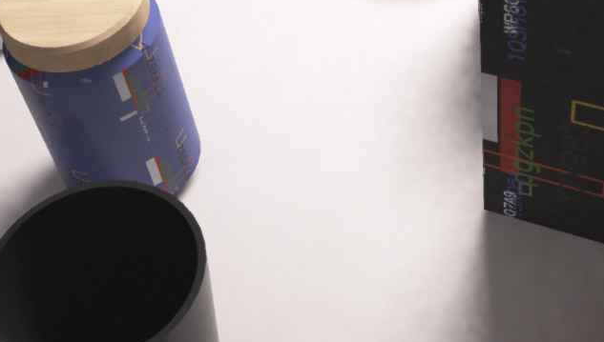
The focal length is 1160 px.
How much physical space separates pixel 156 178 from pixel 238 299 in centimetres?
7.1

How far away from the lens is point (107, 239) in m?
0.46

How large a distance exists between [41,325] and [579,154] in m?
0.23

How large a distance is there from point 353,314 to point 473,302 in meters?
0.05

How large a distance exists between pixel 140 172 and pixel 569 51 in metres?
0.21

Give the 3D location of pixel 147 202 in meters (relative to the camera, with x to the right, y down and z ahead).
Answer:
(-0.059, 0.012, 0.444)

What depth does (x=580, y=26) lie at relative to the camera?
1.392 ft

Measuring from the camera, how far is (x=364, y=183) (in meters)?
0.56

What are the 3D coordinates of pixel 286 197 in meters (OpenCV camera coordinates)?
(-0.007, 0.013, 0.561)

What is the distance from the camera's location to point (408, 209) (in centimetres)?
54.7

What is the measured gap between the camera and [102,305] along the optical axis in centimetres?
48.5

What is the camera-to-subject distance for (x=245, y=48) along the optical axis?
2.062 ft

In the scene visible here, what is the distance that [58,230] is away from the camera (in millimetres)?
451

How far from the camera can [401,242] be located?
536 millimetres

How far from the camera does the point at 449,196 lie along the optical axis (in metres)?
0.55

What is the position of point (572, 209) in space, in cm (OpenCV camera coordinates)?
(11.9, 1.7, 51.1)
